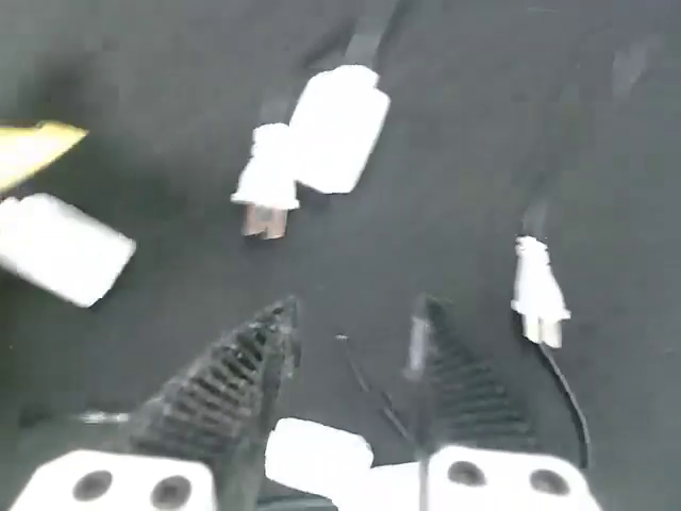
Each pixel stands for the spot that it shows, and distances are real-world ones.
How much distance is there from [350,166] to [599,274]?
15.2cm

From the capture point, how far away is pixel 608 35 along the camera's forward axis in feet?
0.781

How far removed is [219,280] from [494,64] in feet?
0.566

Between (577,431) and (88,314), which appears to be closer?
(88,314)

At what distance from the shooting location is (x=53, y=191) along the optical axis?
0.749ft

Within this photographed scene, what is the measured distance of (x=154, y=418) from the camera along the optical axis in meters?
0.087

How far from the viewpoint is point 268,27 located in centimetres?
22.3

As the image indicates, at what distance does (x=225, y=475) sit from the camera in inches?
3.10

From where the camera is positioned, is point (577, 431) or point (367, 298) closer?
point (367, 298)

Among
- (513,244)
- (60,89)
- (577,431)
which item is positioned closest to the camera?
(60,89)

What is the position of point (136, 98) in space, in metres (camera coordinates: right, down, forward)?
(-0.091, -0.069, 0.224)

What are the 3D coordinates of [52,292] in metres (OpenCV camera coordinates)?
(-0.138, 0.021, 0.238)

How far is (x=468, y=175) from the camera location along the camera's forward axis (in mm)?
246

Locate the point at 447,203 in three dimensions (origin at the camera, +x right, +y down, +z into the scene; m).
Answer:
(0.058, -0.023, 0.249)

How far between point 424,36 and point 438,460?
0.674 feet

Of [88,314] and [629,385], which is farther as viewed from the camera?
[629,385]

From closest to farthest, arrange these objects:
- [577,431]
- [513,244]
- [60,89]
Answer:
[60,89] → [513,244] → [577,431]

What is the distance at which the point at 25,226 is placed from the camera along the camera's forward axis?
0.719 ft

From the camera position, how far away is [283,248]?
0.804 feet

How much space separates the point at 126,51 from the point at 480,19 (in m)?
0.165

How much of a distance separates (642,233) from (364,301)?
0.155m

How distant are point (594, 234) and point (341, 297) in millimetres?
140

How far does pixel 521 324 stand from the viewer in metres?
0.267
